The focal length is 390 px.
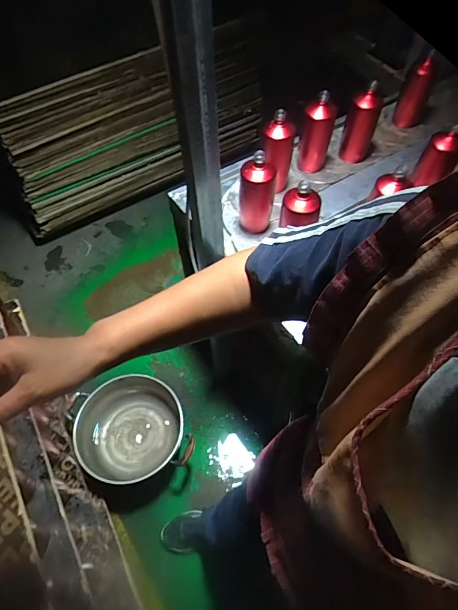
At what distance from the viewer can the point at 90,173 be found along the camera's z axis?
68.94 inches

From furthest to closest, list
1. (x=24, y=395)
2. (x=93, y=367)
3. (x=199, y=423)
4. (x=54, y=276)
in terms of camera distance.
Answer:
1. (x=54, y=276)
2. (x=199, y=423)
3. (x=93, y=367)
4. (x=24, y=395)

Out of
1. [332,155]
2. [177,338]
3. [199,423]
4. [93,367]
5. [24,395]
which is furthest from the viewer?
[199,423]

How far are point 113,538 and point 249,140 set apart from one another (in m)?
1.90

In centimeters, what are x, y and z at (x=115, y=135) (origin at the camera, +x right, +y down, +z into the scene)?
(-48.8, -73.1, 169.9)

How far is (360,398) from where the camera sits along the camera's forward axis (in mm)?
274

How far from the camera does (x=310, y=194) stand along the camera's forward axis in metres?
0.79

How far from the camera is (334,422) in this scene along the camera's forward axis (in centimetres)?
31.2

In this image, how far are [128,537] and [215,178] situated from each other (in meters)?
1.06

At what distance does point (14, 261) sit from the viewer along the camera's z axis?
1811 mm

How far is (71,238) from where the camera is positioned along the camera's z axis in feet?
6.00

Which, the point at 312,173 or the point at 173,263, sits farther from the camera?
the point at 173,263

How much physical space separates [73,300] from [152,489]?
87.3cm

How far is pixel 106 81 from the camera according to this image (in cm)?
148.5

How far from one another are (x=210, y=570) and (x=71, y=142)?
1558 millimetres

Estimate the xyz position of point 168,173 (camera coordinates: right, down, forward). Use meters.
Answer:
(-0.298, -0.650, 1.944)

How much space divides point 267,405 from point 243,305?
1048mm

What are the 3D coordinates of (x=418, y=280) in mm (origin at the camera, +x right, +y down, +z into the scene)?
(111, -14, 232)

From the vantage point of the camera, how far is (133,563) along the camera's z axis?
1.14m

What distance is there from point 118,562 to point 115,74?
1645 millimetres

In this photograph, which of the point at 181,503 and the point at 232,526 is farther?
the point at 181,503

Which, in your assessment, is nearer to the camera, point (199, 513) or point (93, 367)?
point (93, 367)

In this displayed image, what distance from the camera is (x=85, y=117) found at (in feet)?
5.10
